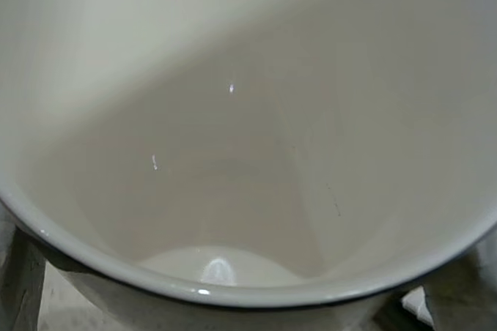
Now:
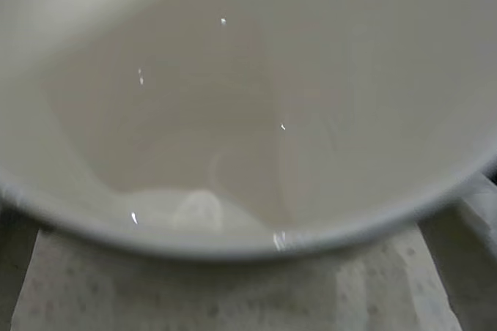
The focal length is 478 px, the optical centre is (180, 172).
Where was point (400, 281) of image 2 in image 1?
out of view
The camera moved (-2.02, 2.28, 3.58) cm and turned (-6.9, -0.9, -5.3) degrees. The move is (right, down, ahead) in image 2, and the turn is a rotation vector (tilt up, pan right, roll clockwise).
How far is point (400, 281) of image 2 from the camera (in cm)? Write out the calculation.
Same point in image 1: out of view, so can't triangulate
Depth by eye ≈ 14.2 cm
